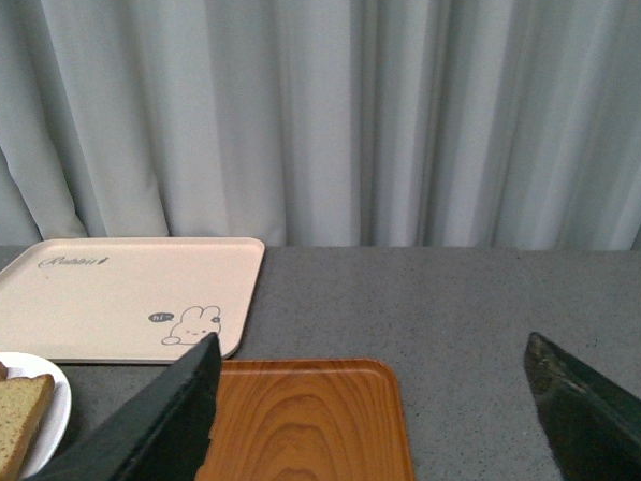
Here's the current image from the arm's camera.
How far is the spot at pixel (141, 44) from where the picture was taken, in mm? 574 mm
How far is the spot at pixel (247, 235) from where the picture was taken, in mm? 696 mm
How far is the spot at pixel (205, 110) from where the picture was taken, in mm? 590 mm
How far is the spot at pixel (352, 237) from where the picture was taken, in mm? 697 mm
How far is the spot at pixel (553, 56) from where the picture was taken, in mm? 582 mm
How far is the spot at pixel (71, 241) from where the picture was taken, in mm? 706 mm
